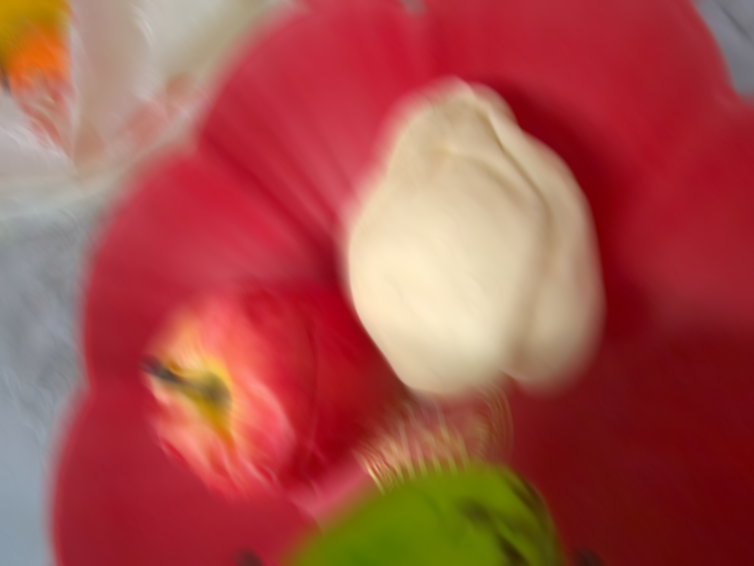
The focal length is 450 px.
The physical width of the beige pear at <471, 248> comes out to 6.2 cm.
